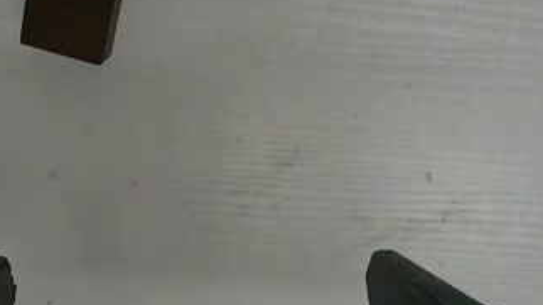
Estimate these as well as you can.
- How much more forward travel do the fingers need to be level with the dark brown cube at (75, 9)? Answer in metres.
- 0.106m
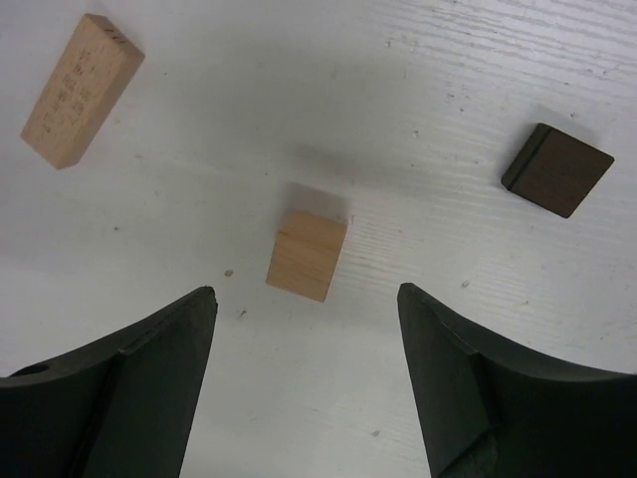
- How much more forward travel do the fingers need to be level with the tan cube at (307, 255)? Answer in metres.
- 0.030m
